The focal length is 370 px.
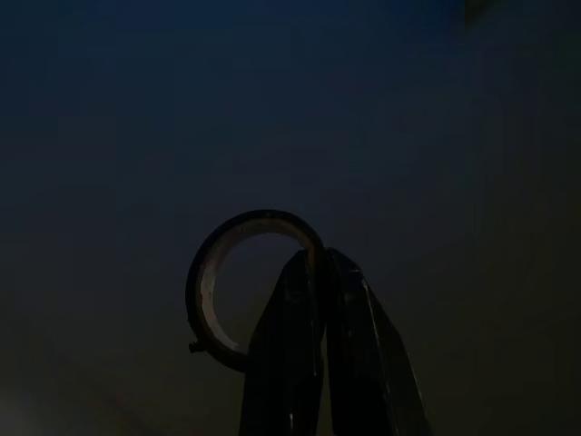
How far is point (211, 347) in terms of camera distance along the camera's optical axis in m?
0.102

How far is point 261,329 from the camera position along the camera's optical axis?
0.265 ft

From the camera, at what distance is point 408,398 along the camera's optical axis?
6.5 cm

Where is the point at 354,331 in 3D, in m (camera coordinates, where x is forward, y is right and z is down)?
(0.076, 0.012, 0.023)

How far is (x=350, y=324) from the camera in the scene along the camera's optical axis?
77 millimetres

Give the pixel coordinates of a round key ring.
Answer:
(194, 301)

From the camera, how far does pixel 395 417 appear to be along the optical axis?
6.2 centimetres

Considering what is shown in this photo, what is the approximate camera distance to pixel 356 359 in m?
0.071

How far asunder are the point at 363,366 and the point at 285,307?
0.021 meters

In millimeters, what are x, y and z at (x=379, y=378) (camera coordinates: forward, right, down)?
(68, 16, 30)

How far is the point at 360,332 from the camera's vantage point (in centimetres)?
7.6

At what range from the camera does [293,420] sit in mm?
64
